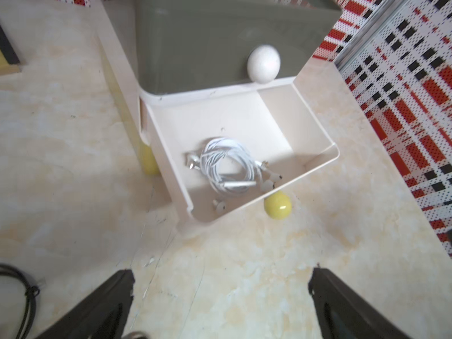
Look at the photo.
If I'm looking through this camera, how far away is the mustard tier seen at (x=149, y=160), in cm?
~23.8 cm
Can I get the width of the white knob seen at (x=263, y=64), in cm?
~2.9 cm
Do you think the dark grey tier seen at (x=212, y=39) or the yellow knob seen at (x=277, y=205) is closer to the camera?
the dark grey tier
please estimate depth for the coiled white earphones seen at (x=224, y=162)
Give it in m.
~0.234 m
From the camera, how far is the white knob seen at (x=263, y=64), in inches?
~6.4 in
